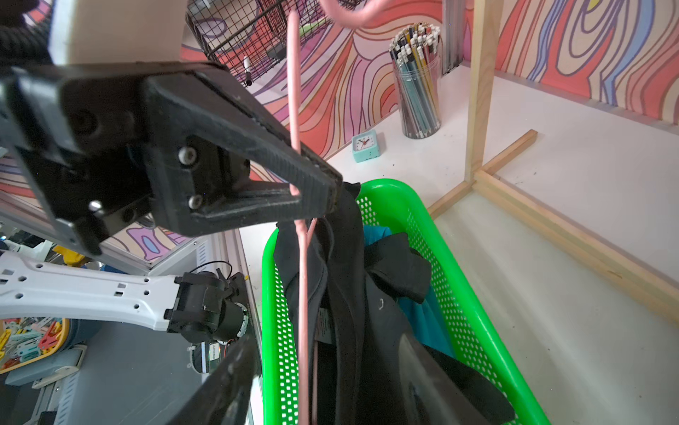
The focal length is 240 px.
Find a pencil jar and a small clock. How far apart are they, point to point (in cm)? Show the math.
Pencil jar: at (419, 80), depth ≈ 44.2 cm
Small clock: at (364, 145), depth ≈ 55.9 cm
Difference across the image ≈ 11.8 cm
Depth difference = 55.9 - 44.2 = 11.7 cm
Straight-line distance = √(difference across the image² + depth difference²) = √(11.8² + 11.7²) = 16.6 cm
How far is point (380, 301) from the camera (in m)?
0.23
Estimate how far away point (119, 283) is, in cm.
32.3
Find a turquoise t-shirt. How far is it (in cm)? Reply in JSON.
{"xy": [423, 316], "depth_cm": 29.6}
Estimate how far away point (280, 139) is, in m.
0.10
